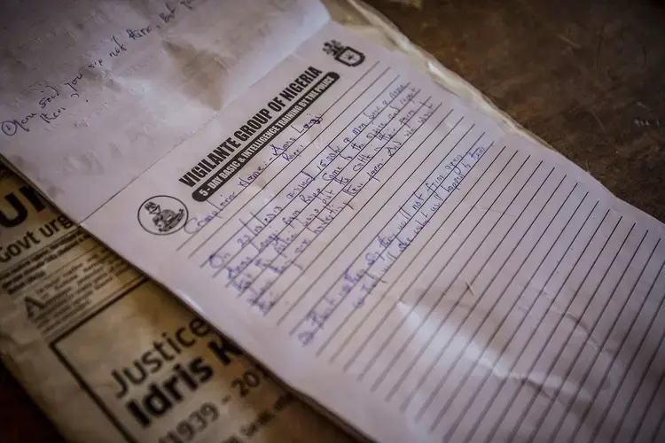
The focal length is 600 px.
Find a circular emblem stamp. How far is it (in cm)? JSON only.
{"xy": [162, 214], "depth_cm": 25.7}
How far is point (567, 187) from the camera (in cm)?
27.9
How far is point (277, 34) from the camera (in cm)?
31.1
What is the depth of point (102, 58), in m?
0.29
